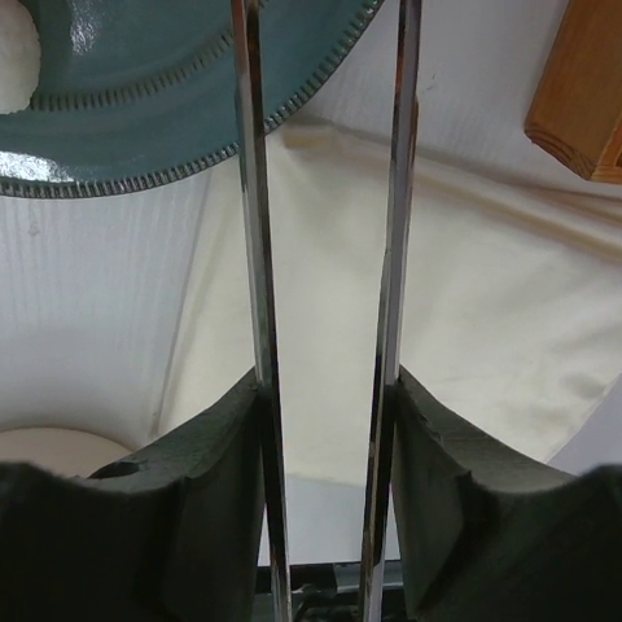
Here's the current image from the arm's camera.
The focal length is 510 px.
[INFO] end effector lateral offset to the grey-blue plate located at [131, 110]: 6.2 cm left
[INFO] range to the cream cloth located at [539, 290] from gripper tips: 12.7 cm
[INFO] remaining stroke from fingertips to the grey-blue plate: 6.9 cm
